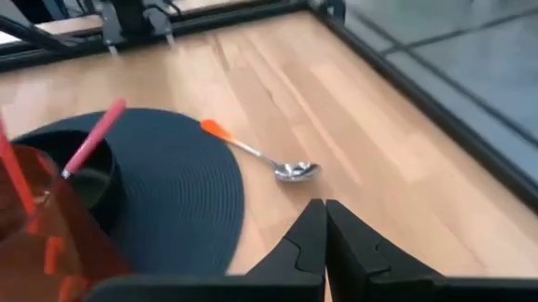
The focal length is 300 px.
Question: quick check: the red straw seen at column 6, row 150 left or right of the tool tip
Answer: From what I can see, left.

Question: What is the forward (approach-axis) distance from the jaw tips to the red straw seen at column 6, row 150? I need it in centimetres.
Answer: 7.4cm along the approach axis.

